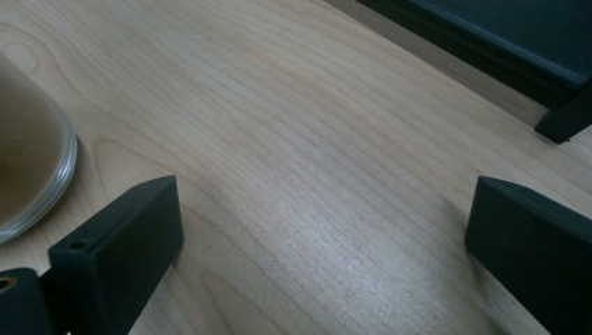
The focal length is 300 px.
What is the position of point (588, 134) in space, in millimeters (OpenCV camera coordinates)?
(114, -13, 118)

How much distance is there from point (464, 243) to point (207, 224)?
84 mm

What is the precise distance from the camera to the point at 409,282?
0.092m

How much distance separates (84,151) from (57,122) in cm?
1.9

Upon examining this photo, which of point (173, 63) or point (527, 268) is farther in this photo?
point (173, 63)

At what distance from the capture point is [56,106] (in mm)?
102

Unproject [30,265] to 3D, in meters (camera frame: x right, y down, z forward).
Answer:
(-0.083, 0.031, 0.094)

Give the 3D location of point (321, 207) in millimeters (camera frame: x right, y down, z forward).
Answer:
(9, 14, 104)

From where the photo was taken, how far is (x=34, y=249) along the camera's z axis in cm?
9.7

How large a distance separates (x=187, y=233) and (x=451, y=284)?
3.33 inches

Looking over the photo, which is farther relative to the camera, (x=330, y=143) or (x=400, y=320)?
(x=330, y=143)

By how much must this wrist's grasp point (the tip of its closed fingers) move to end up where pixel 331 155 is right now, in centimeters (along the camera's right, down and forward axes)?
(0.5, -1.1, 0.1)

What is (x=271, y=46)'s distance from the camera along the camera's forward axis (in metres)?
0.141

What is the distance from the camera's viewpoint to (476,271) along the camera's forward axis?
9.4 cm

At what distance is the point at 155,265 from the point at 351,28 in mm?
133

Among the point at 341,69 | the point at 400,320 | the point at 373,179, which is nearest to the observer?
the point at 400,320

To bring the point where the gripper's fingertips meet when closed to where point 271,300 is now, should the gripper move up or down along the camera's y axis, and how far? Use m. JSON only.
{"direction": "down", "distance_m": 0.033}

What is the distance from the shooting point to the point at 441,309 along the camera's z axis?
0.089 metres

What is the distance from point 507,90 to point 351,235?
0.097 metres

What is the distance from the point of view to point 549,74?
0.373ft

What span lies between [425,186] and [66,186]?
0.396ft

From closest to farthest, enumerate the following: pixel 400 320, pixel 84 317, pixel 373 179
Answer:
pixel 84 317, pixel 400 320, pixel 373 179

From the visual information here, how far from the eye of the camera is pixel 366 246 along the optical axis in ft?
0.321

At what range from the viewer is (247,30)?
14.7 centimetres

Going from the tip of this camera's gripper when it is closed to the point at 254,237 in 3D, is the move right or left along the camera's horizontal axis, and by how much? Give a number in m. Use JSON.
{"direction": "left", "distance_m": 0.022}

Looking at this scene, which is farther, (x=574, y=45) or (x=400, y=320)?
(x=574, y=45)

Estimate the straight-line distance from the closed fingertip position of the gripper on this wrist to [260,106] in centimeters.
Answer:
4.1
